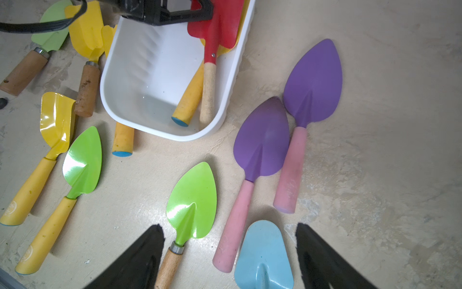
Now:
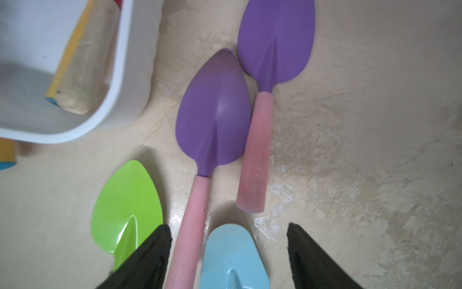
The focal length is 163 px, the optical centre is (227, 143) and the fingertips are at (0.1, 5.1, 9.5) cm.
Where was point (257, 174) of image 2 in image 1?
[291, 184]
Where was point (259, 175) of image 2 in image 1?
[293, 185]
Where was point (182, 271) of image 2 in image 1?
[229, 246]
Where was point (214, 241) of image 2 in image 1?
[252, 232]
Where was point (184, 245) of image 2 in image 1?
[231, 228]
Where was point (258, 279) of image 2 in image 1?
[284, 276]
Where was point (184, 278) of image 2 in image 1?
[230, 252]
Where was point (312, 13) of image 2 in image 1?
[340, 76]
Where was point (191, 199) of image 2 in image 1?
[239, 196]
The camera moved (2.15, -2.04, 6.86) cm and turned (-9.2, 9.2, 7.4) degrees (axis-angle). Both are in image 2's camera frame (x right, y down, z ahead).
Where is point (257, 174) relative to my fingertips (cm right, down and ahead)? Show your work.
Match in image 1: (291, 184)
Lens distortion: small
Without the rotation = (291, 184) rotated by (9.2, -9.2, -7.4) degrees = (264, 149)
Disparity in y = 149 - 174 = -25 px
Pixels from centre = 149 - 143 = 6 px
Depth = (focal length · move down - pixels from centre · move ahead) / disparity = (163 · (-2.04) - 6 · 6.86) / (-25) = (-332.52 - 41.16) / (-25) = -373.68 / (-25) = 14.9 cm
Right of the camera ≈ 2.7 cm
Down from the camera ≈ 2.7 cm
From the fingertips = (right, down, depth) - fingertips = (2.7, 2.7, 14.9) - (0.1, 5.1, 9.5) = (2.6, -2.4, 5.4) cm
If I closed now, would that point be between the fingertips? no
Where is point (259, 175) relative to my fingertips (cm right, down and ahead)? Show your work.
Match in image 1: (293, 185)
Lens distortion: small
Without the rotation = (293, 185) rotated by (9.2, -9.2, -7.4) degrees = (266, 150)
Disparity in y = 150 - 175 = -25 px
Pixels from centre = 150 - 143 = 7 px
Depth = (focal length · move down - pixels from centre · move ahead) / disparity = (163 · (-2.04) - 7 · 6.86) / (-25) = (-332.52 - 48.02) / (-25) = -380.54 / (-25) = 15.2 cm
Right of the camera ≈ 2.9 cm
Down from the camera ≈ 2.8 cm
From the fingertips = (right, down, depth) - fingertips = (2.9, 2.8, 15.2) - (0.1, 5.1, 9.5) = (2.8, -2.3, 5.7) cm
If I closed now, would that point be between the fingertips? no
